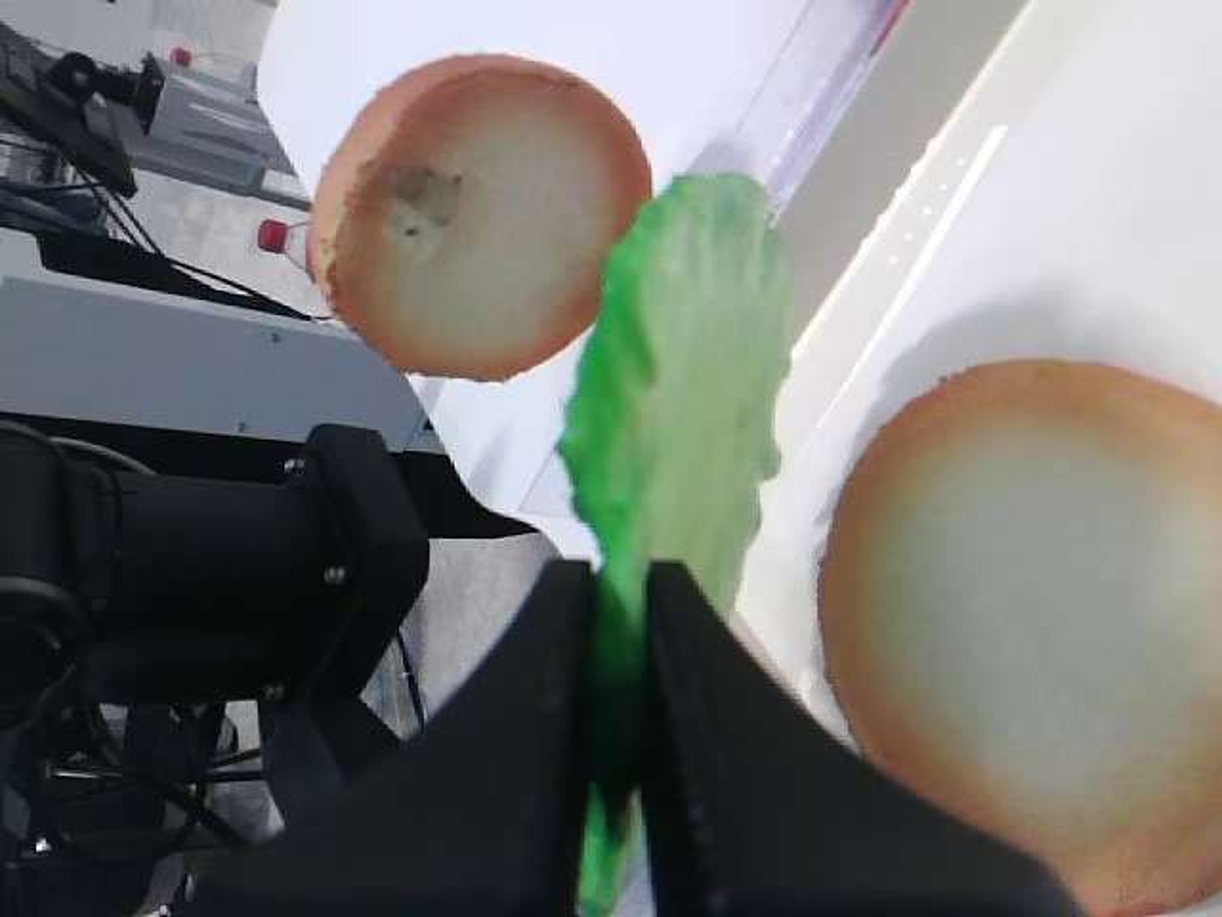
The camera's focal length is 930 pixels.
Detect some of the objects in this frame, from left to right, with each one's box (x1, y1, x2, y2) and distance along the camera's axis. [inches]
1. plastic bottle: [170, 46, 258, 92], 49.5 in
2. plastic bottle: [256, 220, 313, 277], 37.8 in
3. white tray: [260, 0, 899, 556], 10.7 in
4. white tray: [739, 0, 1222, 737], 7.7 in

